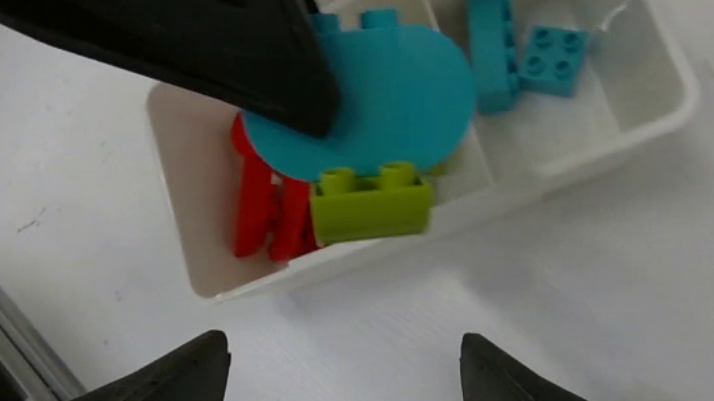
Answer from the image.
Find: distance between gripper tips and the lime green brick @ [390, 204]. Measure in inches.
Estimated at 1.7 in.
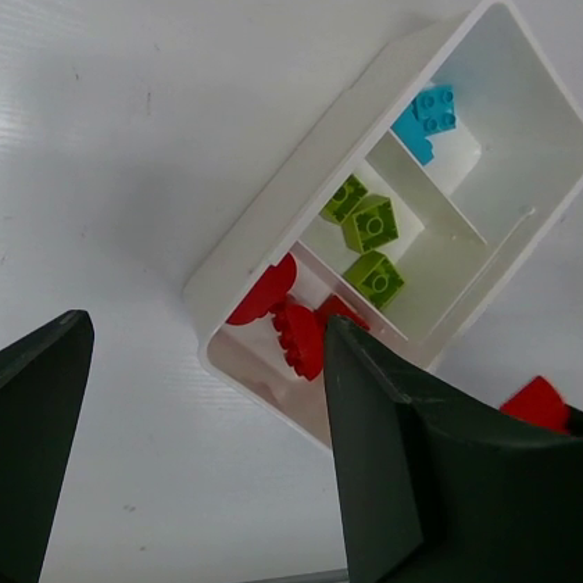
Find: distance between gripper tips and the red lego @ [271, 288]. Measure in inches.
Estimated at 8.5 in.
